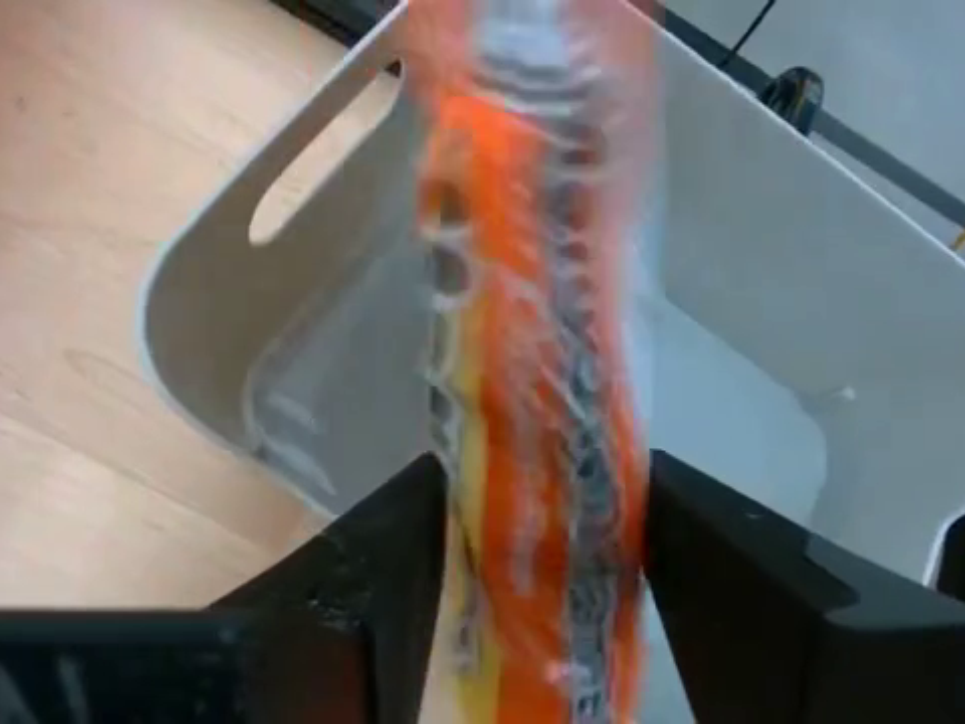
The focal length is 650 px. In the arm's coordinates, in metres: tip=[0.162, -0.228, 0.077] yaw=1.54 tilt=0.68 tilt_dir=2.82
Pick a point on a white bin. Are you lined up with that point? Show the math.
White bin: pixel (875, 302)
Spot straight below the gripper: (537, 475)
Gap right in the image ≈ 0.107 m
Gap up in the image ≈ 0.052 m
Image right, in the arm's axes = (cos(yaw), sin(yaw)) = (cos(1.54), sin(1.54)) = (0.031, 1.000)
Image up, in the arm's axes = (-sin(yaw), cos(yaw)) = (-1.000, 0.031)
Move = gap right · image right + gap up · image up = 0.107 · (0.031, 1.000) + 0.052 · (-1.000, 0.031) = (-0.049, 0.109) m
New position = tip + move = (0.162, -0.228) + (-0.049, 0.109) = (0.113, -0.119) m
Length of the move = √((-0.049)² + 0.109²) = 0.120 m
Lined up (within 0.02 m)? 0.120 ≥ 0.02, so no
